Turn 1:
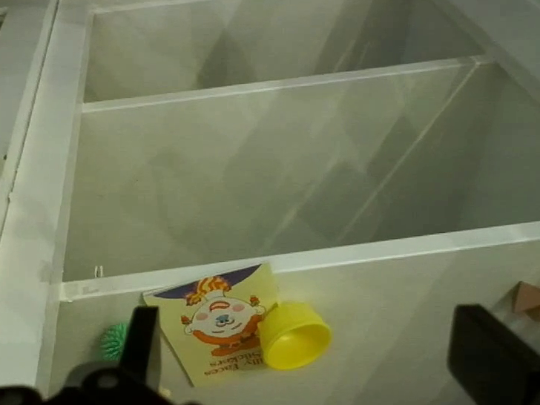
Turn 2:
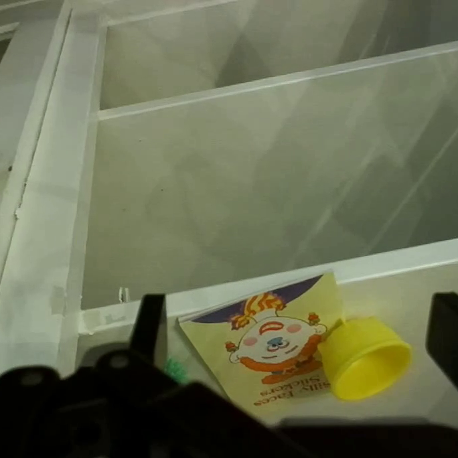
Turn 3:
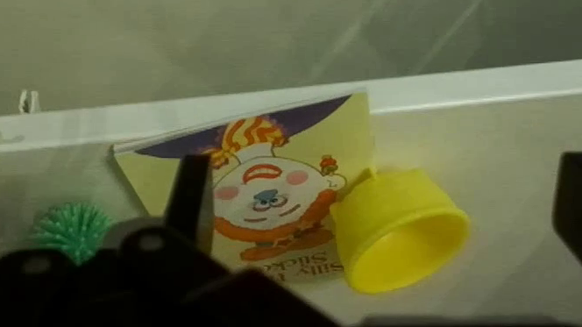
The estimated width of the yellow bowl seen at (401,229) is 55 mm.
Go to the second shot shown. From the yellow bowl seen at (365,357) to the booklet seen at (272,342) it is 63 mm.
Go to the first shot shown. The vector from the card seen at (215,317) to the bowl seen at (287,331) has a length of 65 mm.
